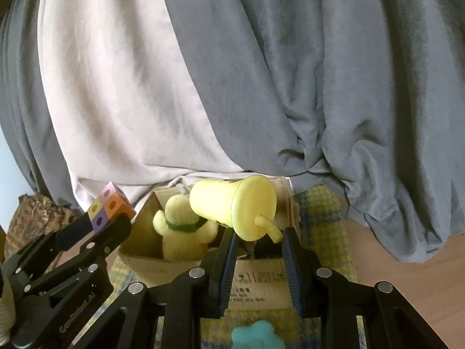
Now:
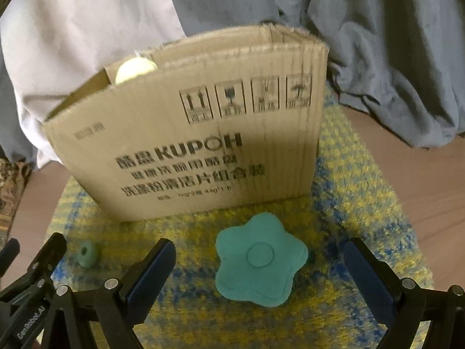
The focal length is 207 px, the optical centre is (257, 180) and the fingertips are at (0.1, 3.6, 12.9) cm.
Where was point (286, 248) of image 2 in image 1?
[271, 343]
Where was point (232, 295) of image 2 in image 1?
out of view
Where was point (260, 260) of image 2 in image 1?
[254, 347]
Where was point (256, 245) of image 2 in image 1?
[254, 339]
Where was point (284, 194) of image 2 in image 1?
[279, 307]
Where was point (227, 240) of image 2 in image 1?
[238, 334]
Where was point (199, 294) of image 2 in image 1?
out of view
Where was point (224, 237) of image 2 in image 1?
[236, 332]
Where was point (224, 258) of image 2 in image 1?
[234, 343]
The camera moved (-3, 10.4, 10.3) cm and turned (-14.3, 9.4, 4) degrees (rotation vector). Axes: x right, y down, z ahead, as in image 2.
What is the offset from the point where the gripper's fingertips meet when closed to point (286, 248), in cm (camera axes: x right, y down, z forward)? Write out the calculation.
In image 1: (271, 343)
Lens distortion: too large to triangulate
Estimated depth: about 15.5 cm
Right of the camera: about 2.2 cm
Down from the camera: about 5.3 cm
From the fingertips = (right, down, depth) - fingertips = (2.2, 5.3, 15.5) - (0.1, 3.6, 12.9) = (2.1, 1.7, 2.6) cm
Between the fingers? no
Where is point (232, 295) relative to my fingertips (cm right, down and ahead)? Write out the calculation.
In image 1: out of view, so can't triangulate
Estimated depth: about 13.8 cm
Right of the camera: about -1.9 cm
Down from the camera: about 8.6 cm
From the fingertips = (right, down, depth) - fingertips = (-1.9, 8.6, 13.8) - (0.1, 3.6, 12.9) = (-2.0, 5.0, 0.9) cm
Between the fingers? no
